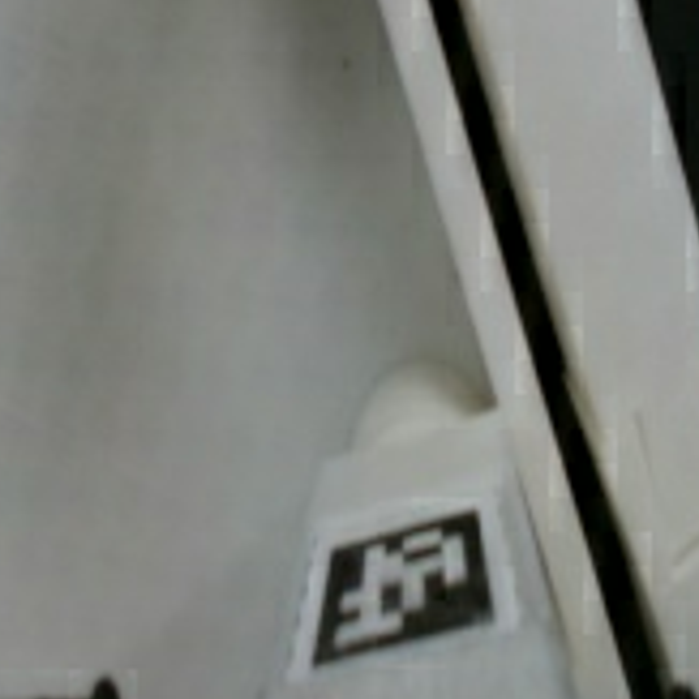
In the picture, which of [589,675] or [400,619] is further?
[589,675]

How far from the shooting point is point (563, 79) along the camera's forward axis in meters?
0.106

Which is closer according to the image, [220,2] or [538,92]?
[538,92]

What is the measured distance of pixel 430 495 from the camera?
10.0cm

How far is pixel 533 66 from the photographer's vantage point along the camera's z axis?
0.106 m

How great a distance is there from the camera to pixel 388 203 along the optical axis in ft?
0.443

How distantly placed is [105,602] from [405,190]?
85 mm

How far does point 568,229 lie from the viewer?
0.108m

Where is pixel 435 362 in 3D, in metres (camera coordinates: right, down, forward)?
(0.017, 0.001, 0.138)

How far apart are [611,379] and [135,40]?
97 millimetres

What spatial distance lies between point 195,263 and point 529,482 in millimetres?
72

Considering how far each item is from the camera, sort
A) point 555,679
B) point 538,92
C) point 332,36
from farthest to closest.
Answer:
point 332,36 → point 538,92 → point 555,679

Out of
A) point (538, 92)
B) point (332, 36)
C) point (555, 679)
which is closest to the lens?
point (555, 679)

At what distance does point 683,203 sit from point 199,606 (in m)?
0.106

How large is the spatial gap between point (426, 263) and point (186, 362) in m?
0.052

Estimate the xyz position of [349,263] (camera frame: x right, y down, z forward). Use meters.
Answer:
(0.000, -0.010, 0.137)

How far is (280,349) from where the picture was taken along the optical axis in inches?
5.55

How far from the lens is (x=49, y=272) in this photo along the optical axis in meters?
0.144

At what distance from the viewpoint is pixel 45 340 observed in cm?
14.6

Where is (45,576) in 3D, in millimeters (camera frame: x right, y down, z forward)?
(-69, 29, 153)

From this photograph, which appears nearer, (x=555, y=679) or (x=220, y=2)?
(x=555, y=679)

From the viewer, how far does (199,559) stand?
148mm
